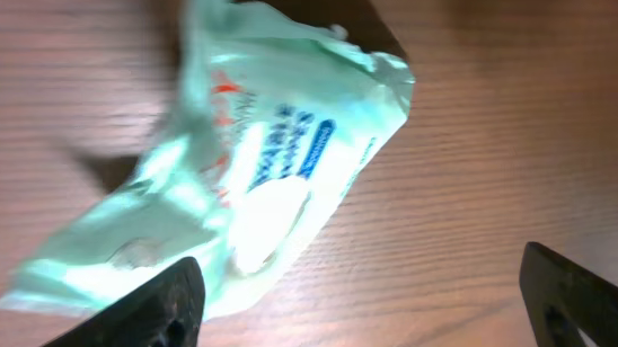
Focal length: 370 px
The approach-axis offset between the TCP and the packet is 0.9 in.
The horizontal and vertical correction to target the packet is 0.6 in left and 1.6 in up.
